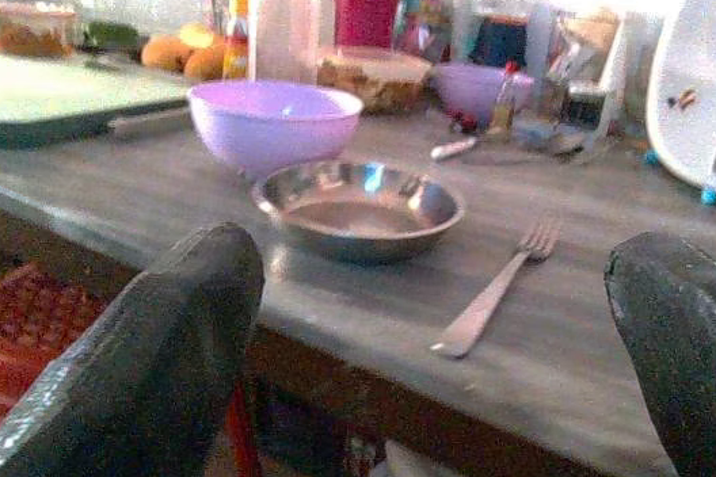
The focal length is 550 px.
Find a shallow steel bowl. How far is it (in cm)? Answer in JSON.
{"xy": [360, 208], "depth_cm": 40.9}
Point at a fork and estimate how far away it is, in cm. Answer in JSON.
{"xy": [495, 289], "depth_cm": 33.4}
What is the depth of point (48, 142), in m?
0.480
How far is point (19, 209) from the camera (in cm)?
38.1
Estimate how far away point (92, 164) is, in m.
0.451
